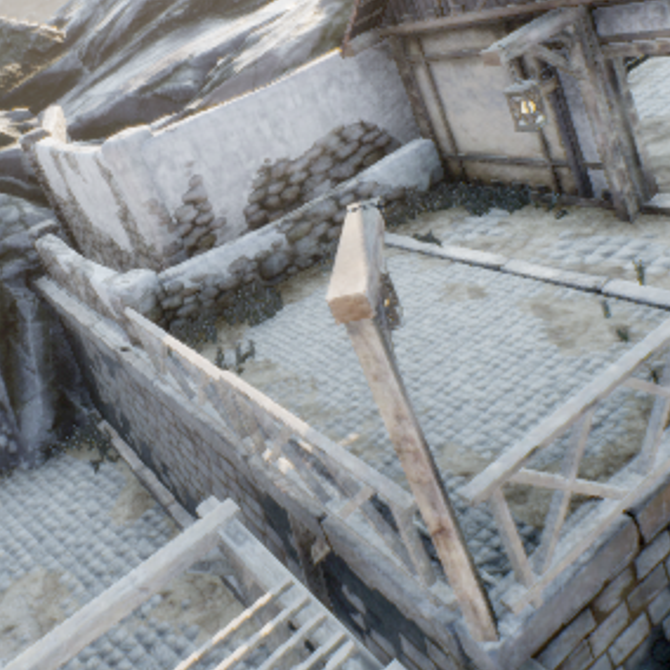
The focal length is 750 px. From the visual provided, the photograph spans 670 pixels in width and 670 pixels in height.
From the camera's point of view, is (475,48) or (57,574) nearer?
(475,48)

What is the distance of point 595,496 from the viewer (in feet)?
23.8

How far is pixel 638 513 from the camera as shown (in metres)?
7.04

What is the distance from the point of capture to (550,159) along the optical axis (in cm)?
1146

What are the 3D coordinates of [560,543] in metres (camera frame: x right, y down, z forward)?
(1.61, 1.49, 6.73)

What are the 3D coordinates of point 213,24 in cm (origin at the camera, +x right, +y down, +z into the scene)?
(-373, -972, 2223)

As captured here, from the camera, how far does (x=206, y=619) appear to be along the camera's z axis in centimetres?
1196

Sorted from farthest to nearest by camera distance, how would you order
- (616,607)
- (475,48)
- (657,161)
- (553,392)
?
(657,161)
(475,48)
(553,392)
(616,607)

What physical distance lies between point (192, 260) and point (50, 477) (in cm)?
704

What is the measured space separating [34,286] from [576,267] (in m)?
12.2

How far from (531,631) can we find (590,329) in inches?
145

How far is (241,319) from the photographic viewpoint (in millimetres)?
11851

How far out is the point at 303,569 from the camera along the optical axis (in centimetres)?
929

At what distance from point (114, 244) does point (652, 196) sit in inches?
356

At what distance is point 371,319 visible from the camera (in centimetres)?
506

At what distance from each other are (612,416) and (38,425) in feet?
41.3

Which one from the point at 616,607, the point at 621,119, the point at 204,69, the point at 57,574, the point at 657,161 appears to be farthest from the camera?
the point at 204,69

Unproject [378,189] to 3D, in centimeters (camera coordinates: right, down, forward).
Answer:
(69, -248, 1291)

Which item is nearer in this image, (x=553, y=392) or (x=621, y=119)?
(x=553, y=392)

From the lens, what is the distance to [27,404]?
54.9ft

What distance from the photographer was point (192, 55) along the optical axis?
1977 centimetres

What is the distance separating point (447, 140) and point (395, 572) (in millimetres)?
7795

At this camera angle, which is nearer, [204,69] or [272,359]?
[272,359]
